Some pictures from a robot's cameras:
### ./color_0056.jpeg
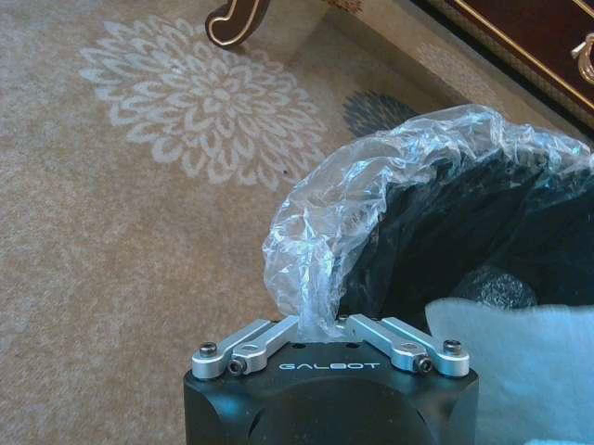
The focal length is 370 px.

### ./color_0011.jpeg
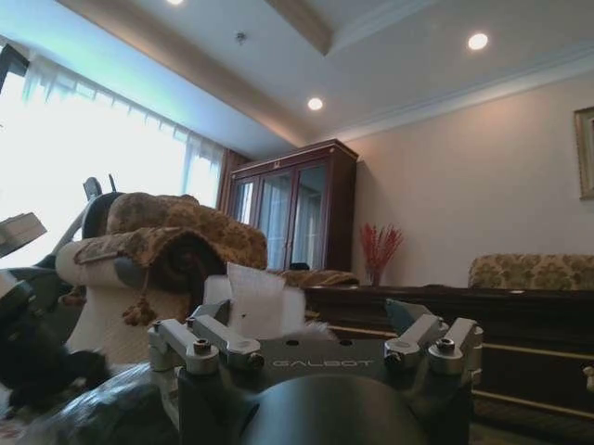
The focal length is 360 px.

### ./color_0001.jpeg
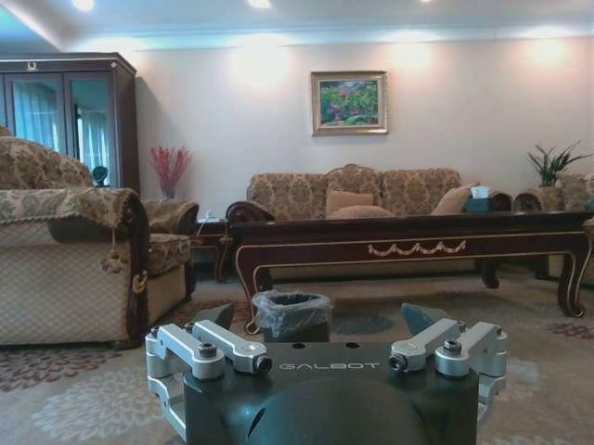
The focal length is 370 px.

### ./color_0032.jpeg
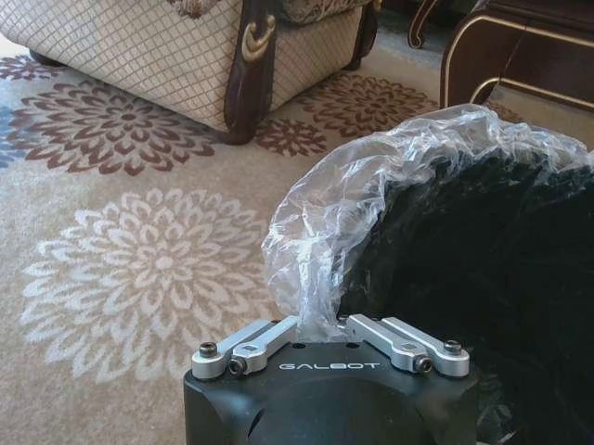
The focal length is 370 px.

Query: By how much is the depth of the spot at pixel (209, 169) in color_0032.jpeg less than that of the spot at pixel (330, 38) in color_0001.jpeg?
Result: 292.6 cm.
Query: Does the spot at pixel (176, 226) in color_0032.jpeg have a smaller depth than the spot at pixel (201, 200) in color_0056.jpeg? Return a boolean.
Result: False
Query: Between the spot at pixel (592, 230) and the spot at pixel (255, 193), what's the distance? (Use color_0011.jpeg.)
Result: About 305.9 cm.
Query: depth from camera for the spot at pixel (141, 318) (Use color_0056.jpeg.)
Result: About 42.4 cm.
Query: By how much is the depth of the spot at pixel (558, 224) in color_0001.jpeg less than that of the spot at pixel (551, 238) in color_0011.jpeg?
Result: 80.2 cm.
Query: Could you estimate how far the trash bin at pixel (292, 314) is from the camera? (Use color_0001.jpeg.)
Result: About 109.4 cm.
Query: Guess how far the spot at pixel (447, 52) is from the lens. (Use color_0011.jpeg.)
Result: About 288.1 cm.
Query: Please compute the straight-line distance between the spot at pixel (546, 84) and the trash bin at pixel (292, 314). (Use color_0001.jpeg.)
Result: About 427.9 cm.
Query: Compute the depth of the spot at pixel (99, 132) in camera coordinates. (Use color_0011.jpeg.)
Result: About 350.2 cm.
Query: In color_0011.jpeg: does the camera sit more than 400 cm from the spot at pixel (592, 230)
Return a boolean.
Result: False
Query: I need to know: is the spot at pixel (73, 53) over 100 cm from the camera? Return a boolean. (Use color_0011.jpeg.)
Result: True
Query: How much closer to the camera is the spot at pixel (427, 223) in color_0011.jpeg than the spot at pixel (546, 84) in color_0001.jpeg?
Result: 73.4 cm.
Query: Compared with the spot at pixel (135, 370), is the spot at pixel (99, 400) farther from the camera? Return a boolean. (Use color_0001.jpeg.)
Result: False
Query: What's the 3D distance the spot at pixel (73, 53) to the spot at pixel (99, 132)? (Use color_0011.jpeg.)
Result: About 71.4 cm.
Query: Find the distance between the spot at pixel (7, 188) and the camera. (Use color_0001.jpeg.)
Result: About 164.2 cm.
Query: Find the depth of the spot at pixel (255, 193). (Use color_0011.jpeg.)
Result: About 421.3 cm.
